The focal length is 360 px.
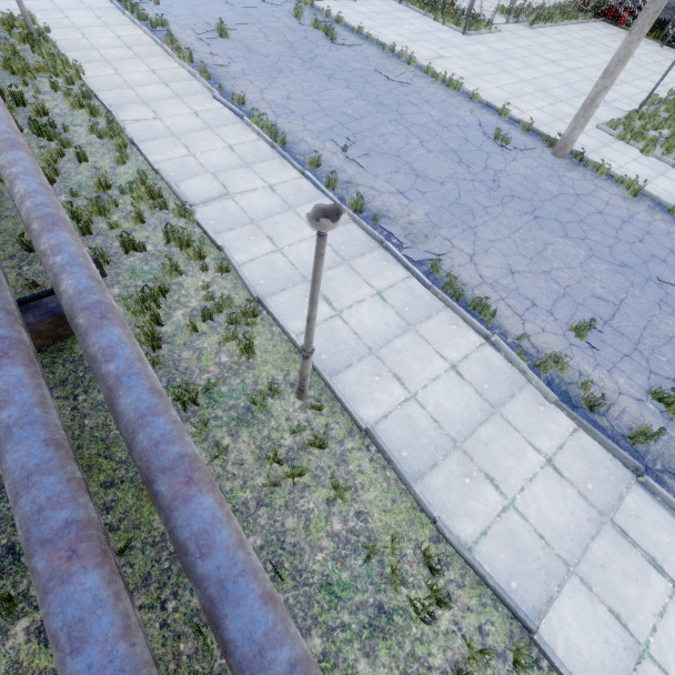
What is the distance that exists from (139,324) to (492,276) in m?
6.93

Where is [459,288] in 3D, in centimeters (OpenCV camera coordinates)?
(237, -97, 698)

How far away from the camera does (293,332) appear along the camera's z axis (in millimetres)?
6193

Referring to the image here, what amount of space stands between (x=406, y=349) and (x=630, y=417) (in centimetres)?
397

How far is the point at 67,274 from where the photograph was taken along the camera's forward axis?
4.64 meters

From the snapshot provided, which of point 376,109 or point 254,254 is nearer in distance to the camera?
point 254,254

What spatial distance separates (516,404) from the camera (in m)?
5.97

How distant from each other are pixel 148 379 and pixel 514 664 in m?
5.21

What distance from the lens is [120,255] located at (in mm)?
6657

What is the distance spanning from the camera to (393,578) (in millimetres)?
4207

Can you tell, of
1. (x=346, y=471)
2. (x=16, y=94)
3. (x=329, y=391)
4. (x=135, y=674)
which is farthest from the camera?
(x=16, y=94)

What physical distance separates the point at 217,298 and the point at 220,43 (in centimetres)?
1260

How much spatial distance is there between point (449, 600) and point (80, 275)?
619 cm

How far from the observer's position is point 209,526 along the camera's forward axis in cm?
323

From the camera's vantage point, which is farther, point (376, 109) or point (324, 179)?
point (376, 109)

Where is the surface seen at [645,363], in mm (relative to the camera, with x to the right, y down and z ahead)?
(5949, 504, 6924)

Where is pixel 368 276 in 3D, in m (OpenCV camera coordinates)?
(0.62, -1.23, 7.24)

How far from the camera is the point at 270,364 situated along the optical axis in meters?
5.76

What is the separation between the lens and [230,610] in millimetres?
2910

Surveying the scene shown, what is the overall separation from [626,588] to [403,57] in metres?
18.3

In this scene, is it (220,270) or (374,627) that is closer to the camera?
(374,627)

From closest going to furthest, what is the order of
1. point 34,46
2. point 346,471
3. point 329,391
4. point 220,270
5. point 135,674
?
1. point 135,674
2. point 346,471
3. point 329,391
4. point 220,270
5. point 34,46

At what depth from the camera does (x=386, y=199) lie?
8.94 meters
